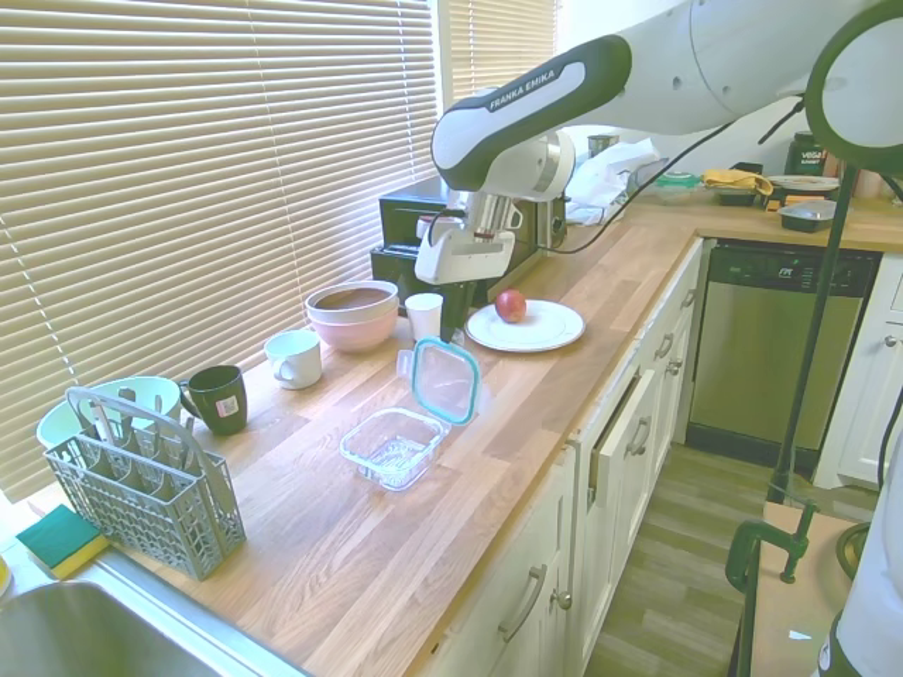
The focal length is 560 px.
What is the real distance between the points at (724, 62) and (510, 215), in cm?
36.9
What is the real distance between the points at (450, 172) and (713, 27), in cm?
28.2
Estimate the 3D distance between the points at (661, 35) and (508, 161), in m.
0.20
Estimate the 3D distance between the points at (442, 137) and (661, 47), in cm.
24.1
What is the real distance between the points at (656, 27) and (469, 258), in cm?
37.0
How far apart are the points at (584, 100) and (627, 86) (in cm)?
3.6
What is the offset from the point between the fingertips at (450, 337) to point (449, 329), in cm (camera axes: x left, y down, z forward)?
0.2, -1.3, -1.4
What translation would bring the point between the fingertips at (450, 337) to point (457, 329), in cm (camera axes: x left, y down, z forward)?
-1.1, -1.3, -1.4
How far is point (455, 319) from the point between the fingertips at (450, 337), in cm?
3.8
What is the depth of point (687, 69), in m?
0.45
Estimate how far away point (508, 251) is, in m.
0.85
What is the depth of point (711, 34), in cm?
42.3
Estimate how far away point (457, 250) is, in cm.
74.2
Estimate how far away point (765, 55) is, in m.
0.41
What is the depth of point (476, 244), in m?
0.78
